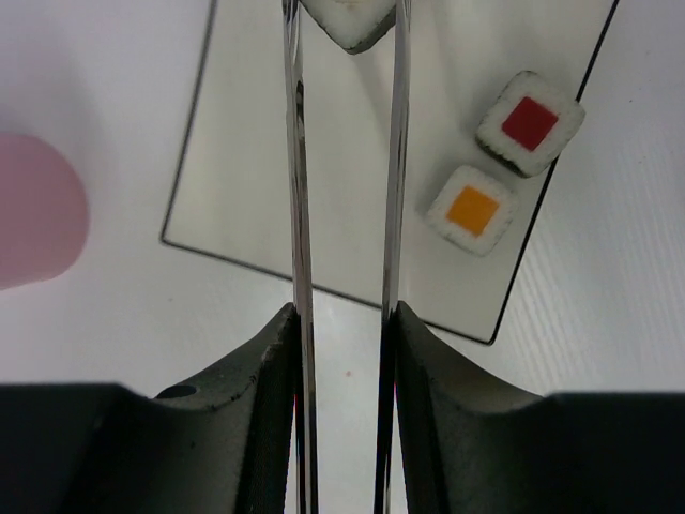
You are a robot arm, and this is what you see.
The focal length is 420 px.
The distance from the camera to the spot at pixel 160,197 is 0.285 m.
When the spot at pixel 2,323 and the spot at pixel 384,59 are compared by distance to the camera, the closer is the spot at pixel 384,59.
The spot at pixel 151,87 sits 0.274 m from the camera.
The depth of the spot at pixel 49,186 is 0.268 m.
From the spot at pixel 151,87 to the spot at pixel 2,323 it is 0.217 m.
distance from the spot at pixel 160,197 to the spot at pixel 314,107 is roughly 0.123 m
The spot at pixel 314,107 lies at roughly 0.255 m from the camera.
